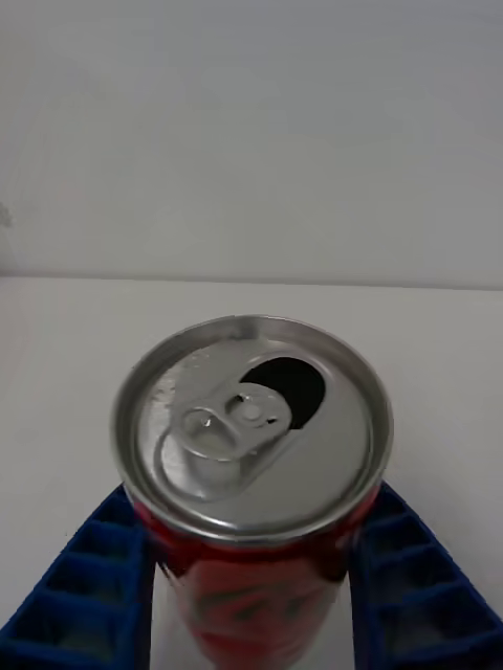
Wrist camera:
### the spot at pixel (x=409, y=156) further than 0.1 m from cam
yes

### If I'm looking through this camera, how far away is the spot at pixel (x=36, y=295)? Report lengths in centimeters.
about 29.3 cm

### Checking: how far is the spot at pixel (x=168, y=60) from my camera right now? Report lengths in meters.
about 0.219 m

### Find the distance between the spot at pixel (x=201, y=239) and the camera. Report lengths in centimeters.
about 28.9 cm

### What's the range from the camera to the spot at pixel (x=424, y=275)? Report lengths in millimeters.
about 293 mm

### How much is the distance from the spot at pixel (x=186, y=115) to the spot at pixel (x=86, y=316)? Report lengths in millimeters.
about 140 mm

